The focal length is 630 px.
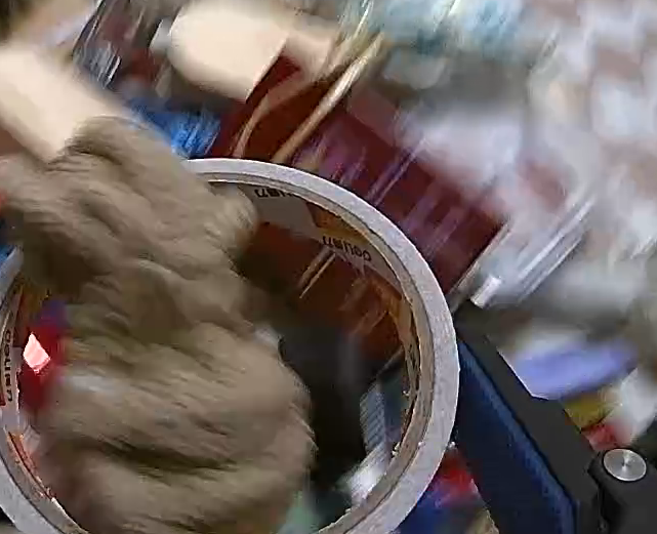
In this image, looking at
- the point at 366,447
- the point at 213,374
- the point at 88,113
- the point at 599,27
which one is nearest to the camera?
the point at 213,374

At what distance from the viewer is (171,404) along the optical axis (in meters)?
0.100

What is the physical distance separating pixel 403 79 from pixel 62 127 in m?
0.112

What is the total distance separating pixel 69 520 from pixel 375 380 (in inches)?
3.78

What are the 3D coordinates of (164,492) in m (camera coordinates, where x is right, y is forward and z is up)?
(-0.026, 0.099, -0.039)

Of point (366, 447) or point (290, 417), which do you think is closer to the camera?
point (290, 417)

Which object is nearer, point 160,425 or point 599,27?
point 160,425

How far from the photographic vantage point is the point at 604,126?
0.274 m

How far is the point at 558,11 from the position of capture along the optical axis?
0.318m

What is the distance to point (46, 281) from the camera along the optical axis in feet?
0.365

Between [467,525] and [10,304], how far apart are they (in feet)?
0.427

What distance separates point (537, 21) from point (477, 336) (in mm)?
257

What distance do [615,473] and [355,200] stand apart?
71 millimetres

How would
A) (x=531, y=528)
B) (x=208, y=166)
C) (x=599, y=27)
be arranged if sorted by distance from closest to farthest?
(x=531, y=528)
(x=208, y=166)
(x=599, y=27)

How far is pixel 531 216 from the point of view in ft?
0.676

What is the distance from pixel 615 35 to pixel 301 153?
242mm

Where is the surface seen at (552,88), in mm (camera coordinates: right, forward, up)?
(86, 220, 63)

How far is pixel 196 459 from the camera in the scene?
0.333 feet

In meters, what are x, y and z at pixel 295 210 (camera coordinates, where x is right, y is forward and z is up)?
(-0.007, 0.128, 0.011)

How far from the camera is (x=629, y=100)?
28.8 centimetres

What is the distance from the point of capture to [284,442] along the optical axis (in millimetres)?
110

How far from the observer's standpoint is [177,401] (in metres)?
0.100

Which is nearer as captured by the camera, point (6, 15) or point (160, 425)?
point (160, 425)
